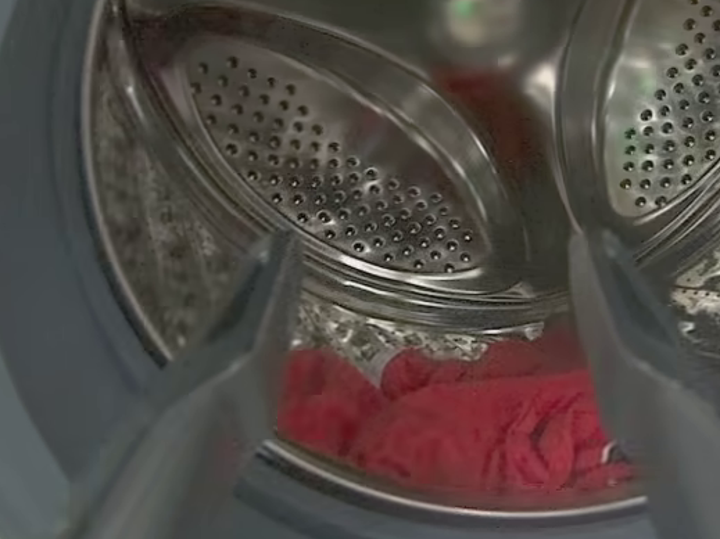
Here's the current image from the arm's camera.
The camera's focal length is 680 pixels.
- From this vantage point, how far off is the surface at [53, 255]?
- 19.7 cm
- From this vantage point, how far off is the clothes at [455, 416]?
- 37.0 cm
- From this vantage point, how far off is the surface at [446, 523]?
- 30.2 cm
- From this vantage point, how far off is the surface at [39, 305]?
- 18.7 cm
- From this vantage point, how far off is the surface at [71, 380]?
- 20.0 cm
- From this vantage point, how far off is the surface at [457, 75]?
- 49.2 cm
